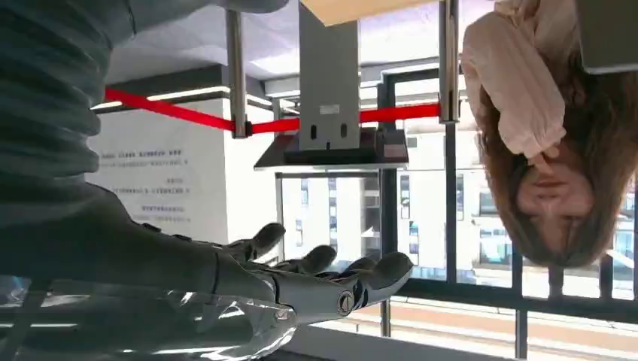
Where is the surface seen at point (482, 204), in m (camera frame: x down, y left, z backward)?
(0.204, -1.557, -3.098)

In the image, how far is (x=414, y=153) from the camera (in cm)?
336.7

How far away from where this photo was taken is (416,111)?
1.109m

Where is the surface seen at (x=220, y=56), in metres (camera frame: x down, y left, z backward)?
(-1.140, 0.894, -2.927)

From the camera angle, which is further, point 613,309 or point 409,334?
point 409,334

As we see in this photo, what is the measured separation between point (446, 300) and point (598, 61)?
10.672 feet

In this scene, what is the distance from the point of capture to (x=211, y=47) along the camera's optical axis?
2721 millimetres

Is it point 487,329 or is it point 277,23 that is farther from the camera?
point 487,329

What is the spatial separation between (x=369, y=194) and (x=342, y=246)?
0.652 m

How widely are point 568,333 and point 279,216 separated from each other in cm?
293.6

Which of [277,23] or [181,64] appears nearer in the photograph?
[277,23]

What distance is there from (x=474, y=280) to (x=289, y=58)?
2695mm

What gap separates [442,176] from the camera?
325.3 centimetres

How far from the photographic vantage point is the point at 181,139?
3239 mm

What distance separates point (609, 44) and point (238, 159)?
3151 mm

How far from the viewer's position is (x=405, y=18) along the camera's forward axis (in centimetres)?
227.7

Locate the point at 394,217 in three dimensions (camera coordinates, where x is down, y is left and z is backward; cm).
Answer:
(36.1, -77.3, -336.7)

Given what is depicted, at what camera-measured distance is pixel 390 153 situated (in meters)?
1.046

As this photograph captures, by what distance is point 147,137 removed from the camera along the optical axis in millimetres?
3381

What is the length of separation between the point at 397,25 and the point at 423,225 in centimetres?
190.0

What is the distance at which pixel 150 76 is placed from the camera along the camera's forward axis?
3476 mm
